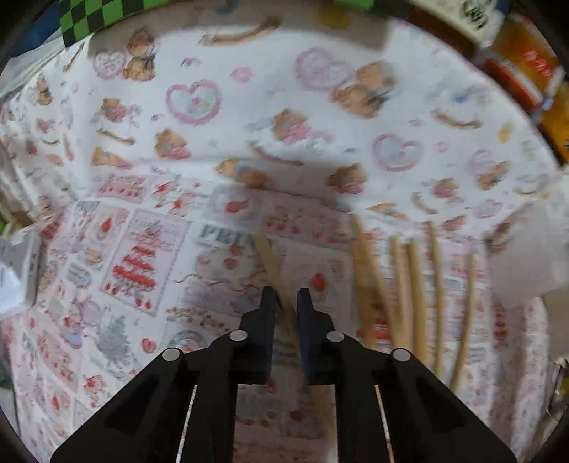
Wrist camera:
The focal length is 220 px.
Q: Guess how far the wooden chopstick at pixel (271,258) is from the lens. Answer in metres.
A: Approx. 0.146 m.
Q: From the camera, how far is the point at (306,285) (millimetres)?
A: Approx. 139 mm.
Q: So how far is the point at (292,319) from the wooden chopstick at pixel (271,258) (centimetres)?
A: Approx. 4.3 cm.
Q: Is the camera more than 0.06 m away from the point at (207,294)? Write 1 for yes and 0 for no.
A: 1
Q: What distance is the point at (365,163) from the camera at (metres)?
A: Approx. 0.136 m.
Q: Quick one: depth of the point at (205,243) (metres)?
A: Approx. 0.145 m.
